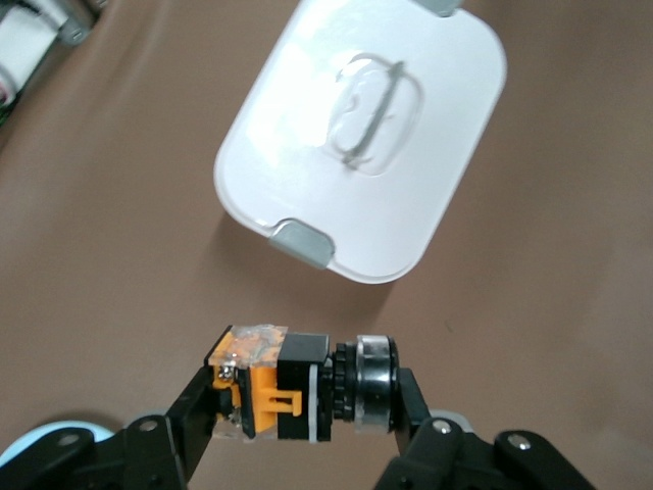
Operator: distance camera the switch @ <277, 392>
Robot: Approximately 13 cm.
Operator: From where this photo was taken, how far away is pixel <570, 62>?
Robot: Roughly 62 cm from the viewpoint.
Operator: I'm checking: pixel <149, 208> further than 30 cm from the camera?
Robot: Yes.
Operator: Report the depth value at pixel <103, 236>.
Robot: 53 cm, roughly.
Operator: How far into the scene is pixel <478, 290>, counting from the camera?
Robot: I'd estimate 59 cm.
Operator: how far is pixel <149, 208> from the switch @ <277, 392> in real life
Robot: About 47 cm, straight-line.
